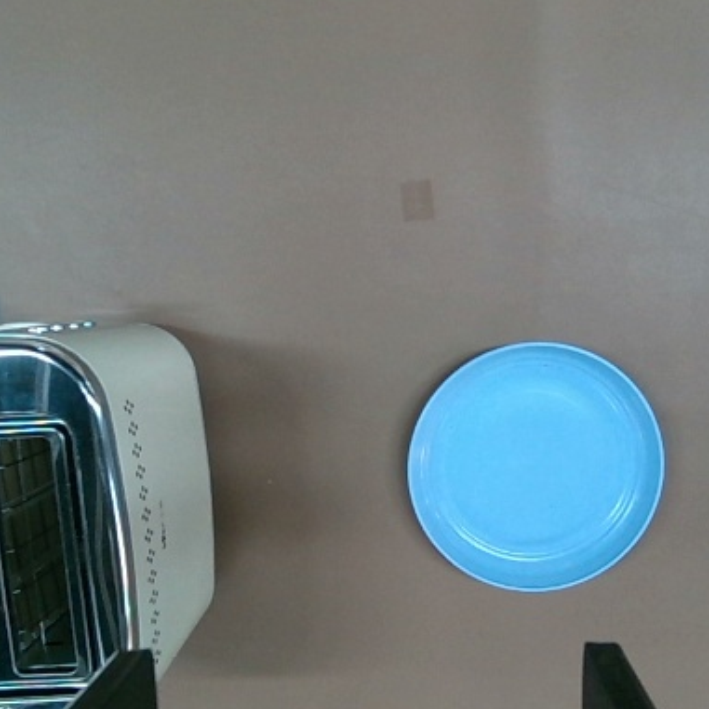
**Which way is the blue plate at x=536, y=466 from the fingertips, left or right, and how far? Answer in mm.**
Right: 102mm

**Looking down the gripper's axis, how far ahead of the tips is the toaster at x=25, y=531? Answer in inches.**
9.8in

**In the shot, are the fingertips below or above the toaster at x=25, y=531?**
Below

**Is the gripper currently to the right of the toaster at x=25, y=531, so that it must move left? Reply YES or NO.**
YES

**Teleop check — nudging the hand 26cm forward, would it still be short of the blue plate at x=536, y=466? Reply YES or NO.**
YES

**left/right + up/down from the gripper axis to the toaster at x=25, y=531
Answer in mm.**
Left: 221mm; down: 42mm

